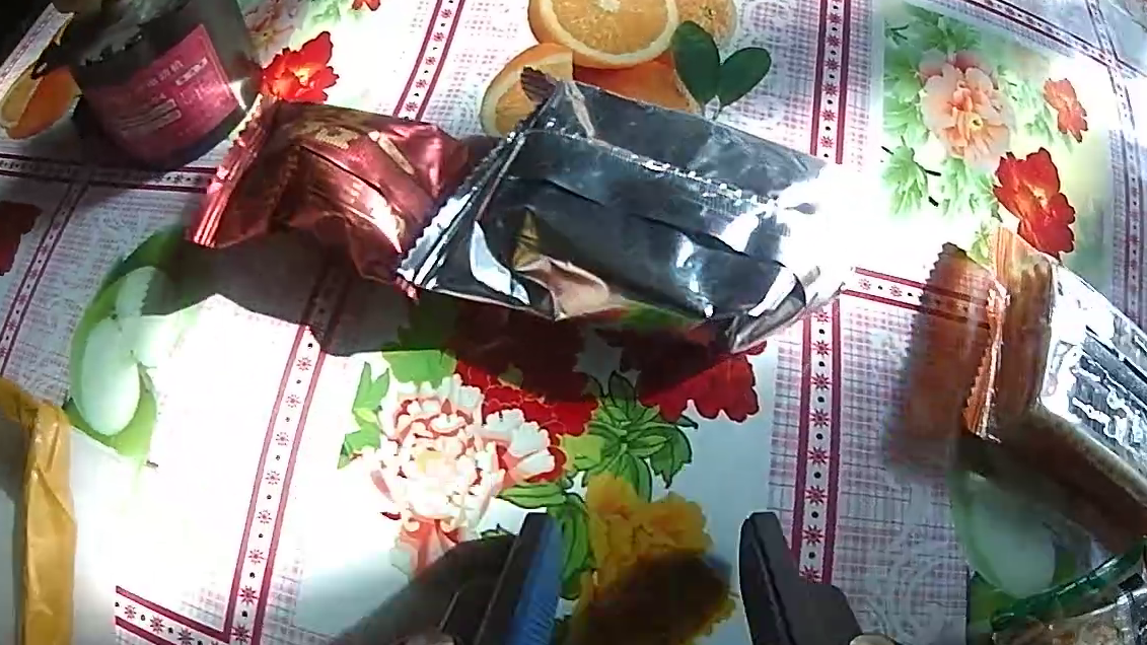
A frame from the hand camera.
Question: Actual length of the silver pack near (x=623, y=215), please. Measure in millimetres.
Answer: Around 90 millimetres.

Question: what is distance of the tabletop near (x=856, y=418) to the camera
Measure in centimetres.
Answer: Around 14.4 centimetres.

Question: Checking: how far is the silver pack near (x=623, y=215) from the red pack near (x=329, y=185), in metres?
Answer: Around 0.065 metres.

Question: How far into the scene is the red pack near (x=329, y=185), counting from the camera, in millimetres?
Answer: Around 118 millimetres.

